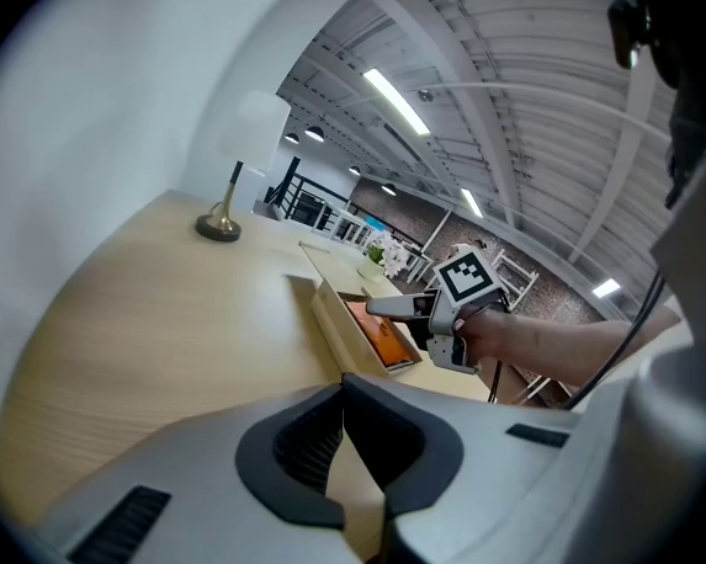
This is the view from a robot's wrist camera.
What is the distance between the camera and the surface at <489, 232>? Answer in a sentence.

The distance from the camera to the surface at <489, 232> is 4.3 meters.

What is the distance between the camera and the surface at <436, 166>? Answer in a sentence.

The distance from the camera to the surface at <436, 166> is 3.6 meters.

What is the distance between the camera and the surface at <484, 317>? Answer in a sentence.

The distance from the camera to the surface at <484, 317> is 0.2 meters.

What is the distance between the camera and the surface at <285, 339>? Answer in a sentence.

The distance from the camera to the surface at <285, 339> is 0.3 meters.

What is the distance between the camera and the surface at <456, 233>? Answer in a sentence.

The distance from the camera to the surface at <456, 233> is 4.8 meters.

